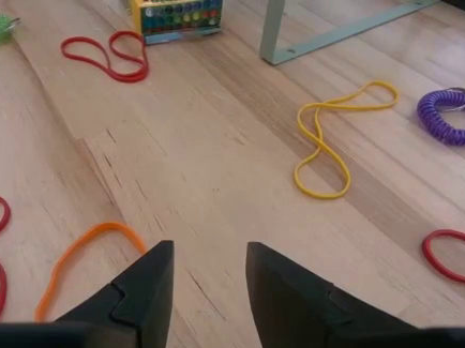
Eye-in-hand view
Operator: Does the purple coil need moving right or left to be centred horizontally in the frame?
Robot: left
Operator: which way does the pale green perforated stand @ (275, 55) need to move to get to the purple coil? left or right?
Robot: right
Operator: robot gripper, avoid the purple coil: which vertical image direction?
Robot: down
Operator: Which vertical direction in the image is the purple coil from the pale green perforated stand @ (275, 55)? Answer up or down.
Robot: down
